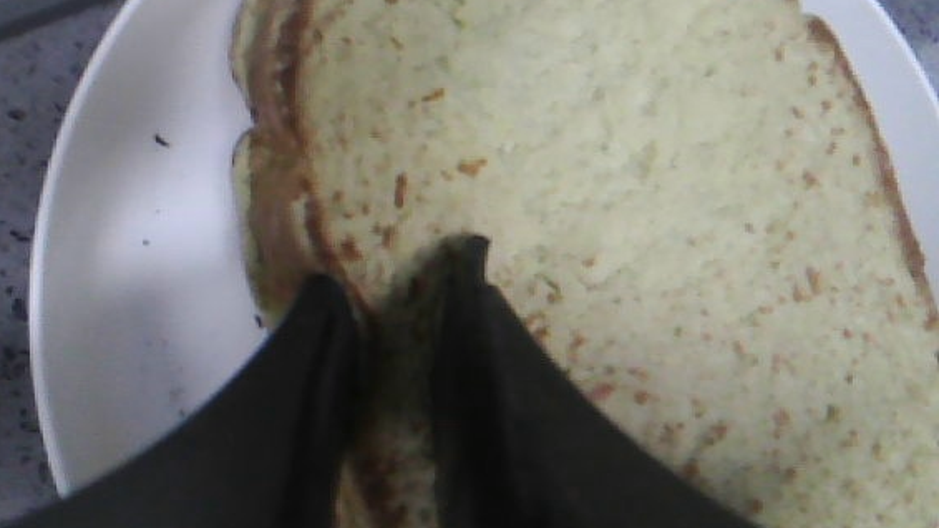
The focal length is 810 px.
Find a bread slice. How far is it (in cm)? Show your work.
Location: (558, 57)
Edge pixels: (249, 223), (906, 223)
Apparent span = 906 - 249 = 657 px
Actual span ~ 11.0 cm
Depth = focal length * actual span / apparent span = 810 * 11.0 / 657 = 13.6 cm
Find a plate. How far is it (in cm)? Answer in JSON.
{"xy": [140, 309], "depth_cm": 14.1}
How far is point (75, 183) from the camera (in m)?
0.135
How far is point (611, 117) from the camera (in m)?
0.130
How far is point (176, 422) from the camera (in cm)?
14.0
